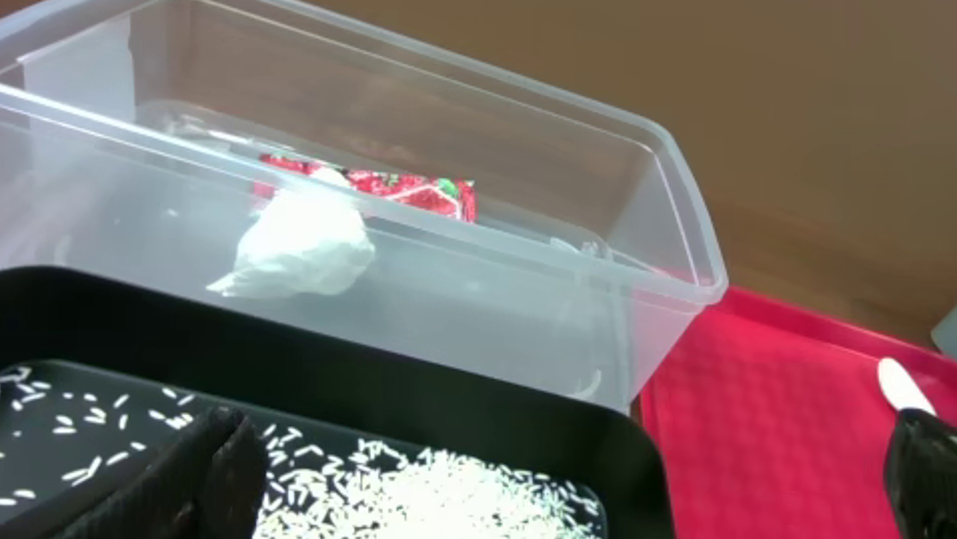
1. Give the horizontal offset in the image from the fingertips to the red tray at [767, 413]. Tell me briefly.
Probably 11.4cm to the right.
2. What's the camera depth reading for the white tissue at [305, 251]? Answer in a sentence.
The camera is 25.7cm from the white tissue at [305, 251].
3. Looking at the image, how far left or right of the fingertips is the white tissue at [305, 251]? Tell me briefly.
Probably 10.7cm to the left.
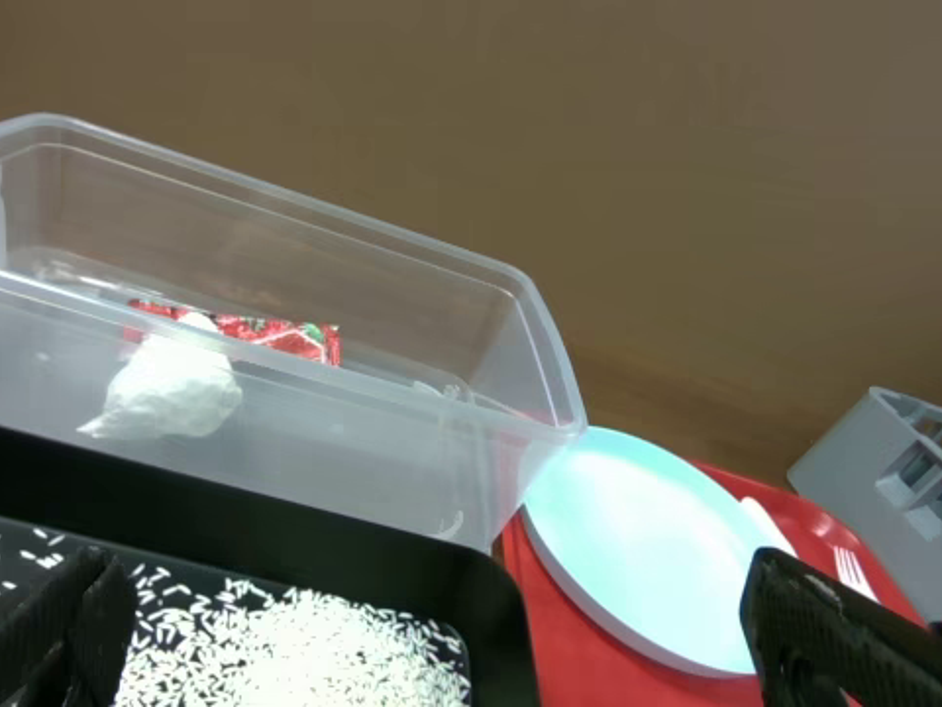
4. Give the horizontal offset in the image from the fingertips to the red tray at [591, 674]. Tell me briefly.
Probably 7.3cm to the right.
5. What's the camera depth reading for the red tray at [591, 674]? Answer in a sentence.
The camera is 30.0cm from the red tray at [591, 674].
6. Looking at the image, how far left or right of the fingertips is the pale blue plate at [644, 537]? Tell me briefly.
Probably 12.8cm to the right.
